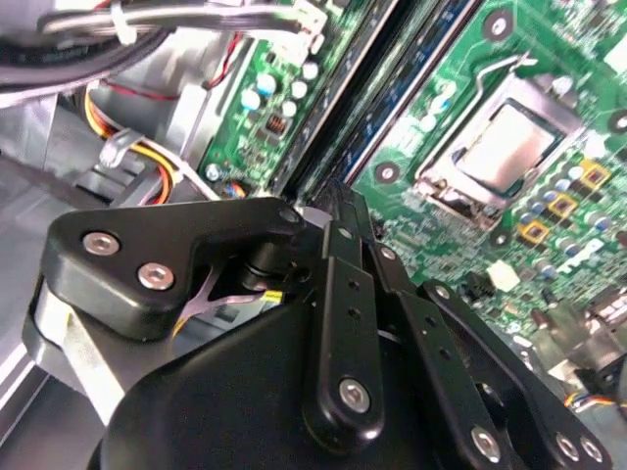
> What's the distance to the spot at pixel (149, 40) from the camera position? No need to be exact.
12 cm
> What distance is the spot at pixel (392, 39) from the camera at? No need to be exact.
16 cm
> Calculate the distance from the spot at pixel (411, 54) to the spot at pixel (112, 341). No need to be exact.
14 cm
> What's the depth of the spot at pixel (416, 347) in this frame? No need to be exact.
9 cm
> Of the spot at pixel (414, 443) and the spot at pixel (411, 54), which lies nearer to the camera?
the spot at pixel (414, 443)
> Is the spot at pixel (88, 105) farther from the camera than the spot at pixel (112, 341)? Yes or no?
yes
> Distance of the spot at pixel (88, 105) relative to the spot at pixel (392, 39)? No need to be exact.
12 cm
